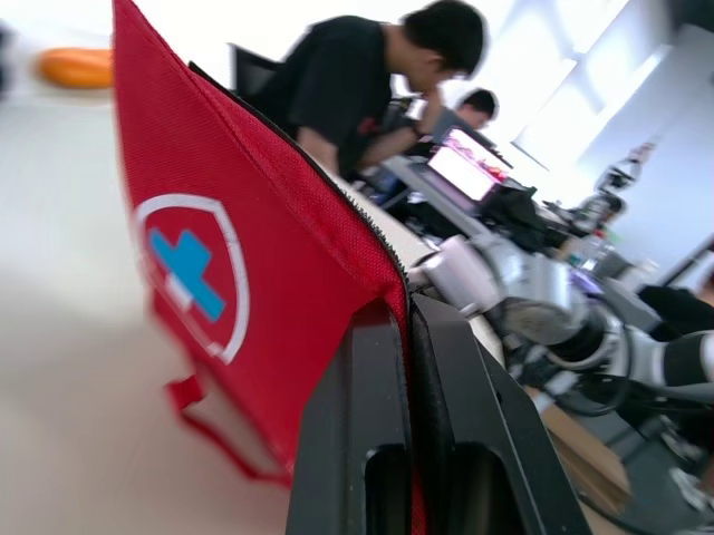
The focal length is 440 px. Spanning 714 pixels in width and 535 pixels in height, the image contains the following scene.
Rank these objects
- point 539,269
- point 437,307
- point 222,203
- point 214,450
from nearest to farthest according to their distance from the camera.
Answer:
point 437,307
point 222,203
point 214,450
point 539,269

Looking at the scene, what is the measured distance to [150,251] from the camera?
18.3 centimetres

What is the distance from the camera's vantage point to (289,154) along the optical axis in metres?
0.10

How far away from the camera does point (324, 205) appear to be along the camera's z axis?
0.10 meters

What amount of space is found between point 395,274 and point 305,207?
2.6 cm

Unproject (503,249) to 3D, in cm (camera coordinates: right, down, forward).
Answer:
(11.0, -1.6, 33.6)

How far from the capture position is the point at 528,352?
39.5 centimetres

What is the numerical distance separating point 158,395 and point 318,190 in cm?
20.5

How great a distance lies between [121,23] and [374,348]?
0.11m

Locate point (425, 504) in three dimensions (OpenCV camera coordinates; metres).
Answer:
(0.010, 0.036, 0.067)

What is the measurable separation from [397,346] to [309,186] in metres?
0.04

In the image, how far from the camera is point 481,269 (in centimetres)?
30.3

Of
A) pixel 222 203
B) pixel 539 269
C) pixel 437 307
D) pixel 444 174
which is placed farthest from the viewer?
pixel 444 174

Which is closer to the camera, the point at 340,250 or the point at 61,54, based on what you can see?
the point at 340,250

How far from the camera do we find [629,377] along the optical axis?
1.294 ft

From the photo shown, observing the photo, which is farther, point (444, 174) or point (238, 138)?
point (444, 174)

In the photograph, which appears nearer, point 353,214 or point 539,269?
point 353,214

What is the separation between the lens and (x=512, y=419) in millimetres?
63

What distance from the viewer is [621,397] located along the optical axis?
0.40 m

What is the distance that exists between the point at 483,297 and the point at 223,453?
18.7 cm

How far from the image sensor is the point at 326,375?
70 mm

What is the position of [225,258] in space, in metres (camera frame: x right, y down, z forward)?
(-0.044, -0.004, 0.145)
